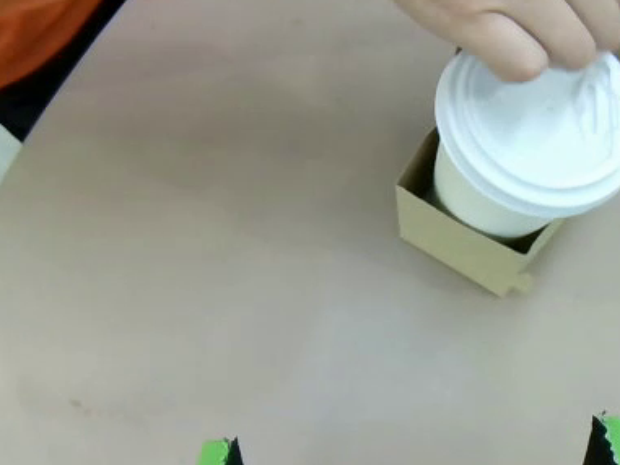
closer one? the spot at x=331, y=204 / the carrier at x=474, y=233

Looks like the carrier at x=474, y=233.

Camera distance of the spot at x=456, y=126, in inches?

The spot at x=456, y=126 sits about 8.9in away.

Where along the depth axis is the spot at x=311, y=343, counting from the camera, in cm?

Close to 39.0cm.

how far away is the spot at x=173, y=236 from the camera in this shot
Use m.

About 0.429m from the camera.

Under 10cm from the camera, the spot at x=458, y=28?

No

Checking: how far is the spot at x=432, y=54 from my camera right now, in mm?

Close to 447mm.

